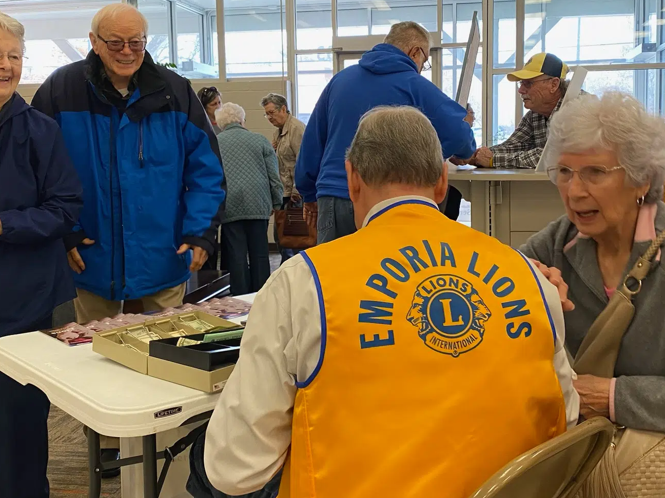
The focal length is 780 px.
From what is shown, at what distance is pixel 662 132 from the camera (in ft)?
5.37

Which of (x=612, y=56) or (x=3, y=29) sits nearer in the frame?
(x=3, y=29)

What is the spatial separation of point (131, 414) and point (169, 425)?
0.08 m

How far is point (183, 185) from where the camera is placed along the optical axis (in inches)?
109

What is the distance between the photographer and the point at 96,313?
2.78 m

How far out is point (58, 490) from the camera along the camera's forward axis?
2801mm

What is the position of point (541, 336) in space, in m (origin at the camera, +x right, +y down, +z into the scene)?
(0.33, 0.14, 1.20)

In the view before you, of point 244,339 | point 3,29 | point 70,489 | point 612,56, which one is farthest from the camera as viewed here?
point 612,56

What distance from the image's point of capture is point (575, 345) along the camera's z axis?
1.72 meters

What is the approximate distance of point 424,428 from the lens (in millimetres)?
1115

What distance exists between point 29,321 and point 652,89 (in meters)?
7.73

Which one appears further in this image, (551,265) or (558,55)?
(558,55)

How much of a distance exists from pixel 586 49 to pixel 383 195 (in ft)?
26.1

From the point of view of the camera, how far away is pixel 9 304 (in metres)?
2.28

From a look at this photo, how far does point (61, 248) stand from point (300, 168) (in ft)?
4.80

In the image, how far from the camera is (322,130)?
140 inches

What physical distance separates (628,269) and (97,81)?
1.81m

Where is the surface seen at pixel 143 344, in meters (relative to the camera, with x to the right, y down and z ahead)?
(-0.39, 0.20, 1.61)

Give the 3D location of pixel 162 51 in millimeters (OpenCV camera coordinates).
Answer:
(-2050, -2388, 9486)

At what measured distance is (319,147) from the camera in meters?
3.57

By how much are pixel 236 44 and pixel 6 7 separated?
3.05 m

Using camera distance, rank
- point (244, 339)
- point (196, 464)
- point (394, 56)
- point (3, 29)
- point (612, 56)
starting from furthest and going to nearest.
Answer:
1. point (612, 56)
2. point (394, 56)
3. point (3, 29)
4. point (196, 464)
5. point (244, 339)
